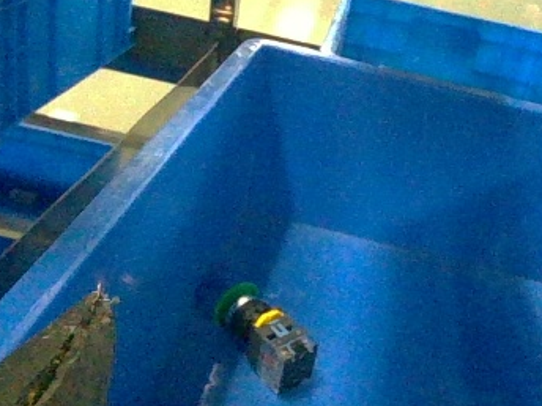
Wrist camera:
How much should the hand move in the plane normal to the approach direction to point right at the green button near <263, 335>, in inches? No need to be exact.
It's 2 inches left and 9 inches down.
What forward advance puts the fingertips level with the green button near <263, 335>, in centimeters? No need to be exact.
Roughly 24 centimeters.
